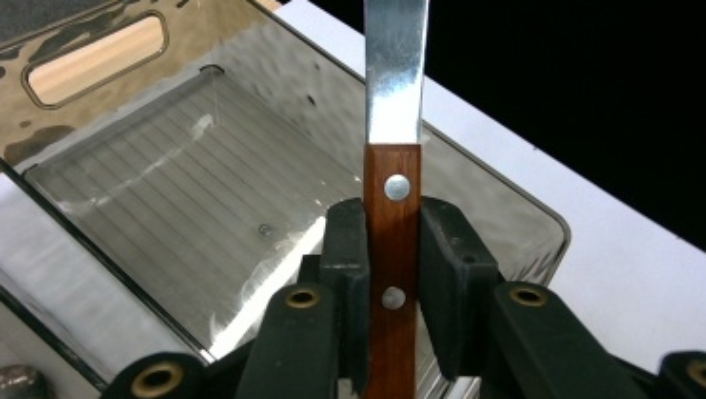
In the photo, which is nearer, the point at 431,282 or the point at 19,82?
the point at 431,282

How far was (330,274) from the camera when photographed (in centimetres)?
7.4

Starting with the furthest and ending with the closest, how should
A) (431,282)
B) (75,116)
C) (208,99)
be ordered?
(208,99) > (75,116) > (431,282)

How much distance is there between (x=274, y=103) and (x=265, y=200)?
76 millimetres

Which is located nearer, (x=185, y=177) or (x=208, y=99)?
(x=185, y=177)

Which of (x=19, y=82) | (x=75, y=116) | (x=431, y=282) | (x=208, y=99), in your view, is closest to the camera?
(x=431, y=282)

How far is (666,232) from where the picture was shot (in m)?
0.309

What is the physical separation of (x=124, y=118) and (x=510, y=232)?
9.93 inches

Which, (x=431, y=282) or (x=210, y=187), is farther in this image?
(x=210, y=187)

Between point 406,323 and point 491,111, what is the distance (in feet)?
1.950

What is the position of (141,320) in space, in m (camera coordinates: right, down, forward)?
(-0.109, 0.062, 0.212)

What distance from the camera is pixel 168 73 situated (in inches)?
11.07

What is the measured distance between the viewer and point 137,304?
216mm

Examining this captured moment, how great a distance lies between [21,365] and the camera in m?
0.187

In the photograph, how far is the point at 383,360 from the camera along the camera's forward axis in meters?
0.094

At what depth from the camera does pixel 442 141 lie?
220 mm

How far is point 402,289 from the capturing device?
9.4 cm

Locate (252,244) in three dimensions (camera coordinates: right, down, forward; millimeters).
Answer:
(-60, 27, 245)

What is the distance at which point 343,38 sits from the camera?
1.196 ft

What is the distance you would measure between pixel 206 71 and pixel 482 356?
0.292 meters

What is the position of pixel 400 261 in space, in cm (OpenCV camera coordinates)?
(1.1, 1.4, 9.4)

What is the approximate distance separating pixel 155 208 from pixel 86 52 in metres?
0.092

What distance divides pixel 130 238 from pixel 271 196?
83 mm
